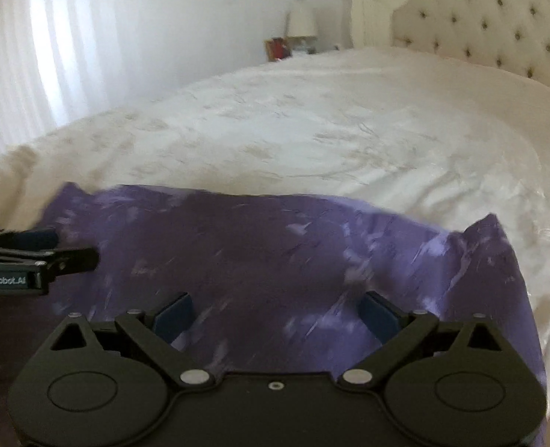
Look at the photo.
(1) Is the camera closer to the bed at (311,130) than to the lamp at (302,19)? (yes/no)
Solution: yes
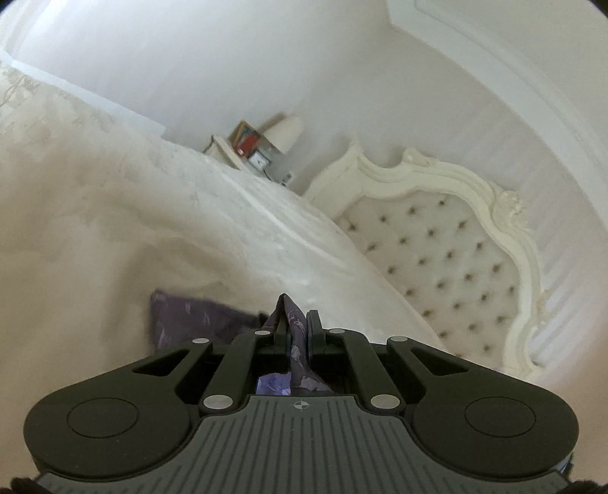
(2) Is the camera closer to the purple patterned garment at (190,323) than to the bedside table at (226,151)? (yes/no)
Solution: yes
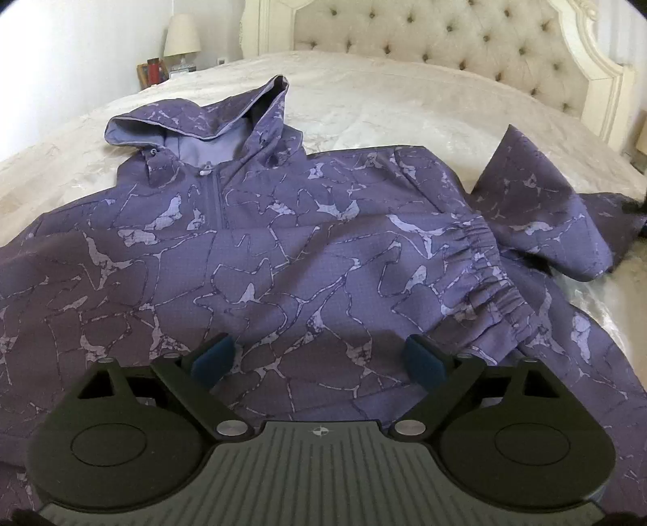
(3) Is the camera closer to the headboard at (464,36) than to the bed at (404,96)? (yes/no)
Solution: no
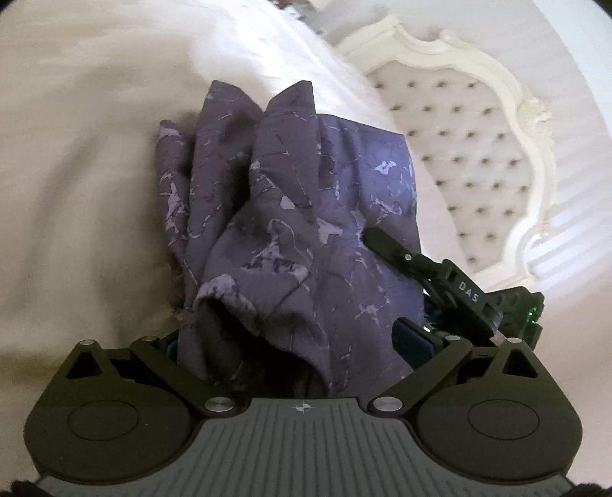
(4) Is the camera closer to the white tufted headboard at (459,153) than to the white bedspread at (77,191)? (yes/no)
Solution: no
